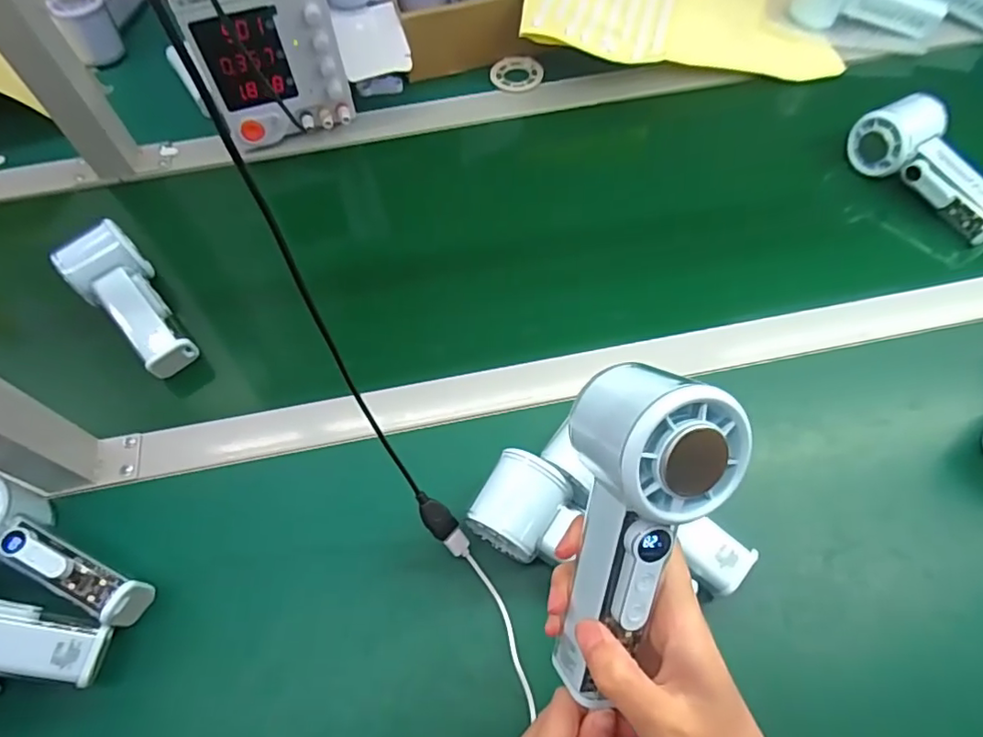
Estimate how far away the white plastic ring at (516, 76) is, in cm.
63.7
